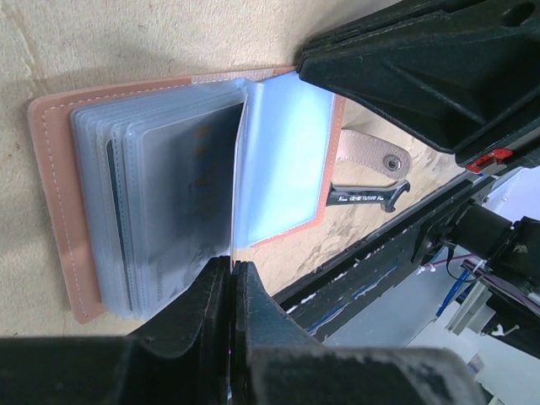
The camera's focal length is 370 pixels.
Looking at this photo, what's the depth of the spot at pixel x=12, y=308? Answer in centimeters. 13.9 cm
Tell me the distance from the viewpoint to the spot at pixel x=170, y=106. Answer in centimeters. 12.2 cm
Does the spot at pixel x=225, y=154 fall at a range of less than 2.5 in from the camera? no
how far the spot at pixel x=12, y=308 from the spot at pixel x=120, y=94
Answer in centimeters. 9.6 cm
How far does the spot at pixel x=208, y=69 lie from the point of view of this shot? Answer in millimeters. 143 mm
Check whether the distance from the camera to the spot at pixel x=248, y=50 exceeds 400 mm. no
